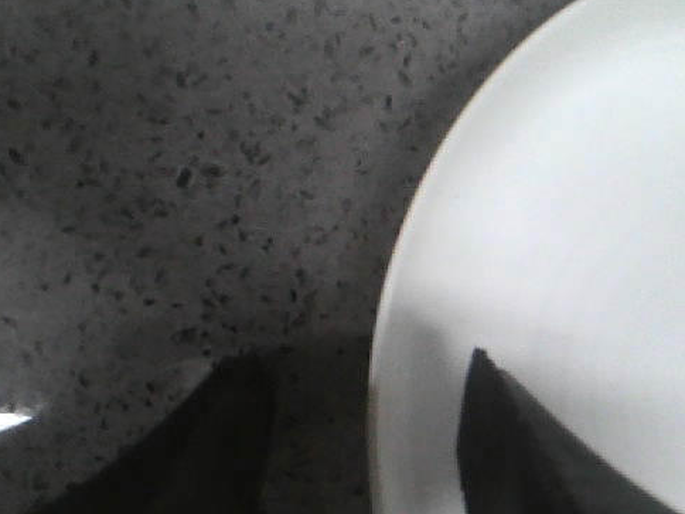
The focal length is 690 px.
Operator: What distance separates point column 299, row 377 from the camera, in cm? Return JSON.
Robot: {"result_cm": 13.5}
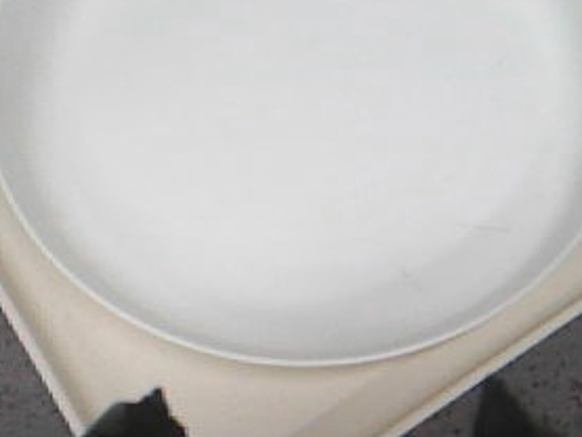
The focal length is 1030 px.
Operator: What distance separates point column 484, row 103 from the camera, in cm? Return JSON.
Robot: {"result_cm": 31.0}
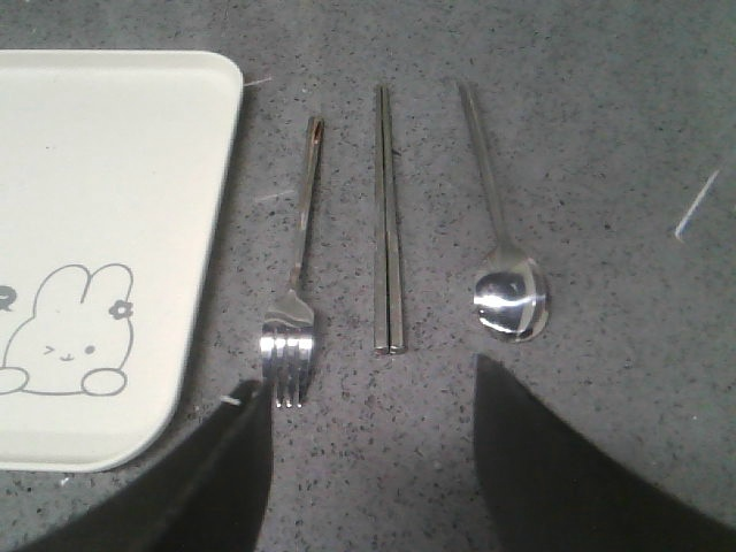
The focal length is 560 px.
Operator: What distance separates point column 607, row 426 from the camera, in cm? Return JSON.
Robot: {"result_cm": 24.8}
